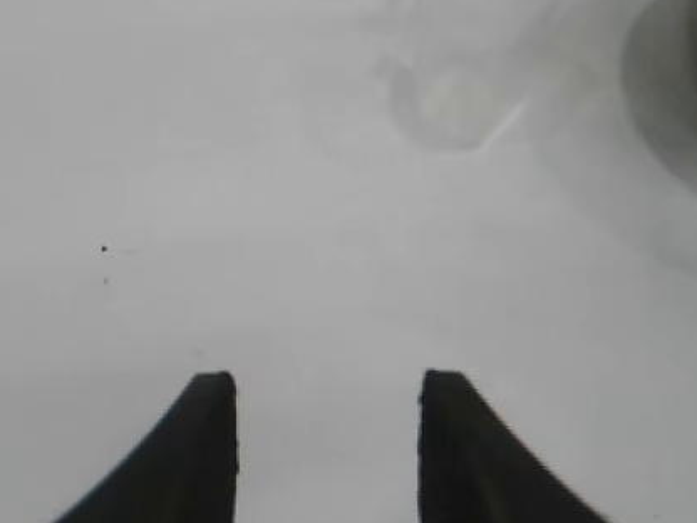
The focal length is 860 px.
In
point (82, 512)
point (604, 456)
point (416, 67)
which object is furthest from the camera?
point (416, 67)

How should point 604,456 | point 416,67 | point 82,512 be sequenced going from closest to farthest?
point 82,512, point 604,456, point 416,67

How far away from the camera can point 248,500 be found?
1.132 ft

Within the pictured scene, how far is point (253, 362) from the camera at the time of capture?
0.377 meters

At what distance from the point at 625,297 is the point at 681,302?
0.024m

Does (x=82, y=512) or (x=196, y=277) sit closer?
(x=82, y=512)

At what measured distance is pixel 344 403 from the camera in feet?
1.207

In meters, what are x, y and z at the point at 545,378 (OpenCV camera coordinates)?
(0.084, 0.050, 0.373)

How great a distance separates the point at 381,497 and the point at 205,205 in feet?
0.542

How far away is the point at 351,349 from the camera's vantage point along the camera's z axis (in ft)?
1.250

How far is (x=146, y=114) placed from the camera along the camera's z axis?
0.455m

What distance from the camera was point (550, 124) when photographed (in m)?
0.453

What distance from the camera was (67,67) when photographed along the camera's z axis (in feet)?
1.552

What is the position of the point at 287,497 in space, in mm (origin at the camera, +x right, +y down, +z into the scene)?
(-24, 93, 346)

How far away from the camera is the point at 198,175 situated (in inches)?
17.05

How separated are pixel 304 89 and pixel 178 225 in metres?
0.107

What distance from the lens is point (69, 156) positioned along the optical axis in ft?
1.439

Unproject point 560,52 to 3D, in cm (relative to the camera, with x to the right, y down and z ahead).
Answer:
(11.8, -11.6, 48.3)

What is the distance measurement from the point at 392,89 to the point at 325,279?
12.5cm

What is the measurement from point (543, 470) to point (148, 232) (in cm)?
34.1

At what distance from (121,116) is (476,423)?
0.386 metres

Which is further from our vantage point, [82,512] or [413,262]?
[413,262]

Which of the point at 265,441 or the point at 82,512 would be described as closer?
the point at 82,512
